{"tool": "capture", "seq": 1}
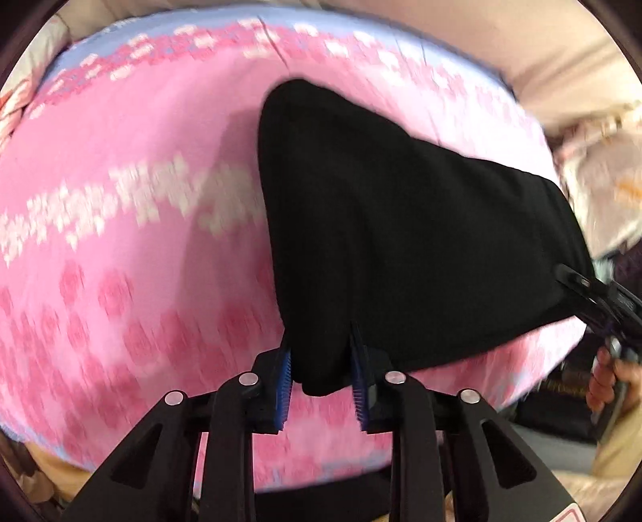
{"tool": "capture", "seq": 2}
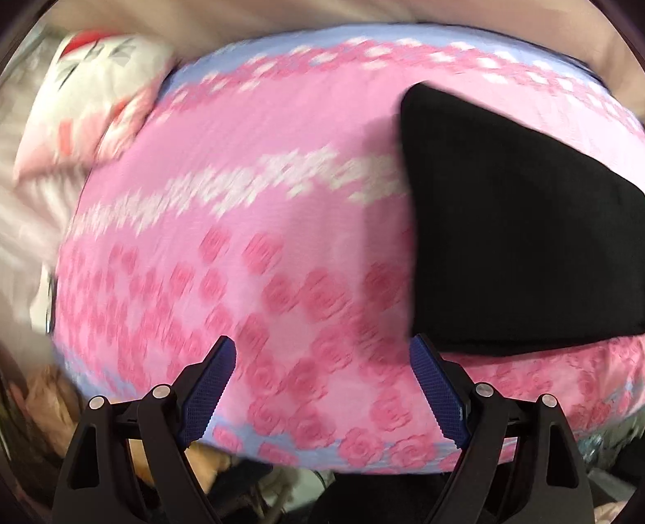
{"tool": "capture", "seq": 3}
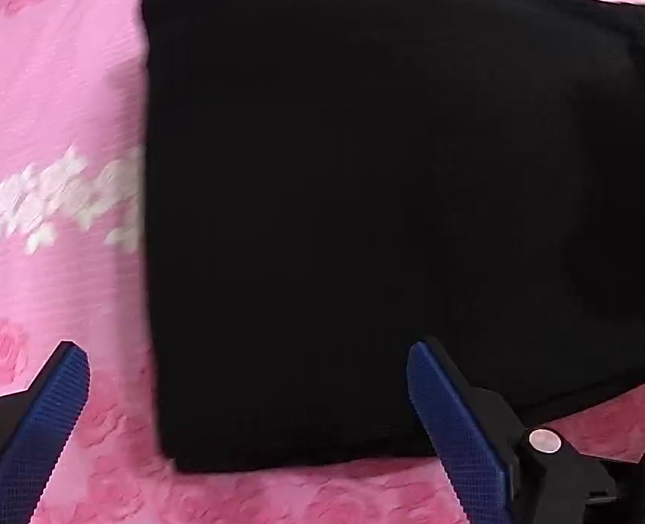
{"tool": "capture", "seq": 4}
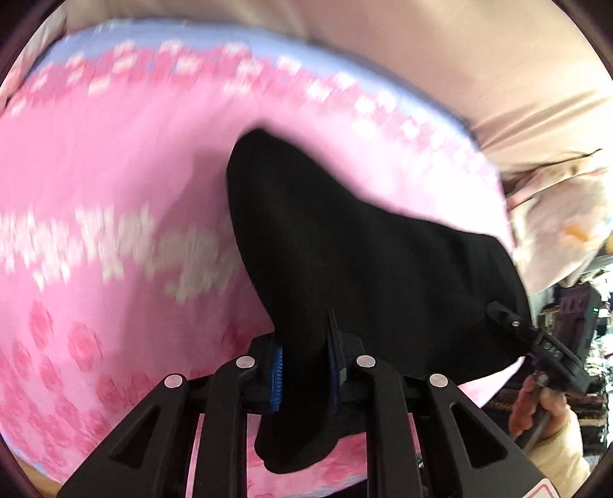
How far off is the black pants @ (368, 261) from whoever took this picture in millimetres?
about 209 mm
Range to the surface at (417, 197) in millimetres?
about 356 mm
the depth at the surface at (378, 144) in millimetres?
about 350 mm
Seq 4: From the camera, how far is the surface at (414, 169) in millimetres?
about 375 mm
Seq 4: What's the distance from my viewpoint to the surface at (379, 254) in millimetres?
about 216 mm
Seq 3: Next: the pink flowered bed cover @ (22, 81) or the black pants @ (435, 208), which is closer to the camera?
the black pants
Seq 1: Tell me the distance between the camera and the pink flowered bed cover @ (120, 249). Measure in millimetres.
about 160 mm
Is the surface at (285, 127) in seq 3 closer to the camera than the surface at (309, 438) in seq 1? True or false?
false
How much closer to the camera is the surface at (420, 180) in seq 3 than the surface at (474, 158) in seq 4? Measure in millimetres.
323 mm
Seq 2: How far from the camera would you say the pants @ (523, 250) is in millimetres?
about 167 mm
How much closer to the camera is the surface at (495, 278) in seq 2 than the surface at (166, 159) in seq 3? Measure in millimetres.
67 mm
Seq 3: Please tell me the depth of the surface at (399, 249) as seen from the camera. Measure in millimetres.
about 207 mm
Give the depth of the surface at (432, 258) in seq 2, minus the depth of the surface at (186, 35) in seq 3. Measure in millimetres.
-63 mm
